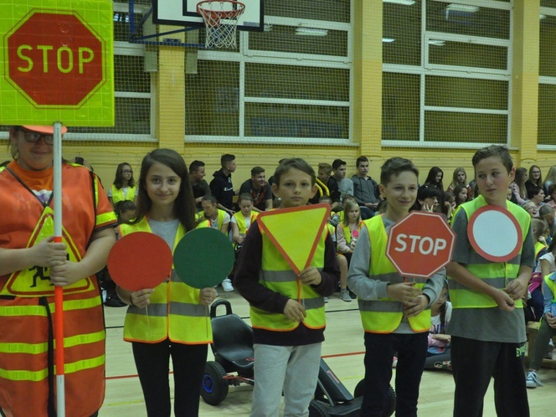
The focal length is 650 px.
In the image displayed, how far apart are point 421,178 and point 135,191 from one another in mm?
5922

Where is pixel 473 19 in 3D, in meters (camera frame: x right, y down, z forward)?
(3.94, -3.81, 13.12)

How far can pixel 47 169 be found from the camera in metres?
2.38

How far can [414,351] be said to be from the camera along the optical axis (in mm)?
2935

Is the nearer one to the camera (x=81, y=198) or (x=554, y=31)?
(x=81, y=198)

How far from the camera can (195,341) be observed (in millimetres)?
2617

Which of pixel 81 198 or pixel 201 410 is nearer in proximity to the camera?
pixel 81 198

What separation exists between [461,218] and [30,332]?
74.6 inches

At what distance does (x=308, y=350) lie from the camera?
2.86m

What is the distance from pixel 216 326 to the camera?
4.42 m

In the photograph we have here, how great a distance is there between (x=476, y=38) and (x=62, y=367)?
12.5 m

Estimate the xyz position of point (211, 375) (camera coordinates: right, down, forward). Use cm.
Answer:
(-43, 107, 415)

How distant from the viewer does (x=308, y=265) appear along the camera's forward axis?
2.85 meters

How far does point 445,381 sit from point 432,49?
30.9ft

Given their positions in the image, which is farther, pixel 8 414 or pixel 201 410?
pixel 201 410

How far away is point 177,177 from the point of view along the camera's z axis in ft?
8.84

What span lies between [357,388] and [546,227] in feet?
13.5

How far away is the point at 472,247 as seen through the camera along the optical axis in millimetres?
2895

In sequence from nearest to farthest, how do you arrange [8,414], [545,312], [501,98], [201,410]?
[8,414] < [201,410] < [545,312] < [501,98]

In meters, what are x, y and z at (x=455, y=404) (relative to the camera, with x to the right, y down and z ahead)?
(0.80, 0.89, 2.96)

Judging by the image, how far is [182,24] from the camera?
29.9 ft

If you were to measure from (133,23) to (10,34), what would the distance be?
808 cm

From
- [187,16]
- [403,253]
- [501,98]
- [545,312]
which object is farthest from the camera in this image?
[501,98]
